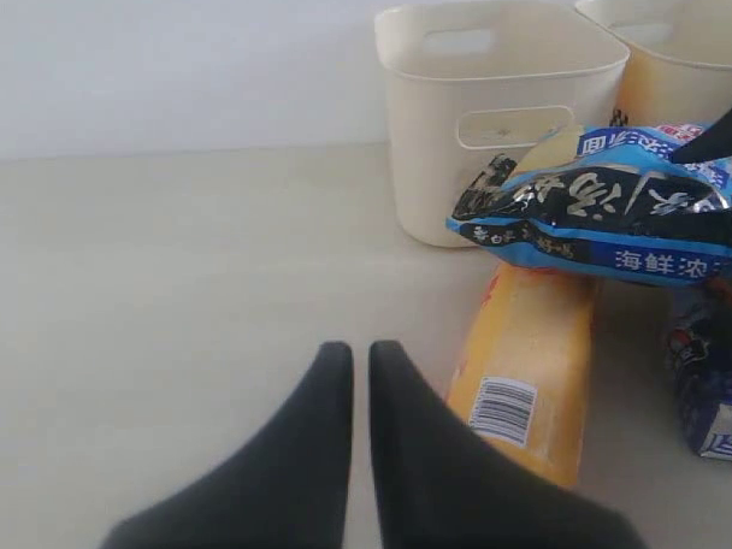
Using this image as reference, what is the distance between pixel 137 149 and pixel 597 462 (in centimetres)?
57.9

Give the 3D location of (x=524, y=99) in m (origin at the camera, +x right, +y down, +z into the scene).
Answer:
(0.106, -0.117, 0.393)

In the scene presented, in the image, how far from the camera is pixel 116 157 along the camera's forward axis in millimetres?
670

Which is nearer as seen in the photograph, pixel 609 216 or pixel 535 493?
pixel 535 493

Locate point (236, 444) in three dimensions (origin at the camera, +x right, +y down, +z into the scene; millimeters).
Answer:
(-72, 94, 334)

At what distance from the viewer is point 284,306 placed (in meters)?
0.43

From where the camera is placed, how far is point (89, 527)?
299 millimetres

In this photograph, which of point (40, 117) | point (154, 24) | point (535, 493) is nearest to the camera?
point (535, 493)

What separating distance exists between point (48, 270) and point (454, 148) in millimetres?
338

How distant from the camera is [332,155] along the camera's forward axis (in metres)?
0.65

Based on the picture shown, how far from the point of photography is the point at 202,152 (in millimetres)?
673

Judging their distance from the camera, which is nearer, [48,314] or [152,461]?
[152,461]

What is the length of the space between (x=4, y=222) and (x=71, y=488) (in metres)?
0.34

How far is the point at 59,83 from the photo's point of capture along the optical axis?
62.8 cm

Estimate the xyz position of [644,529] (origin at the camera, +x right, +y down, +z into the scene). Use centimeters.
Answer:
(12.9, 11.8, 28.5)

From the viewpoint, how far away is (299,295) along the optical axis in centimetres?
44.0

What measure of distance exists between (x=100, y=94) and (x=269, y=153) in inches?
7.42

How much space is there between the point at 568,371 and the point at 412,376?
19.9 centimetres

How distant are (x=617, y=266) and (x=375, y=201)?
1.052 ft

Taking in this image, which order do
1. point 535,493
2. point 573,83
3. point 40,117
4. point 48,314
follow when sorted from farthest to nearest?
point 40,117 > point 48,314 > point 573,83 > point 535,493

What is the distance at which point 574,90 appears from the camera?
0.39 m

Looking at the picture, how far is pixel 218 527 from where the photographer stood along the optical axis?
0.06 meters
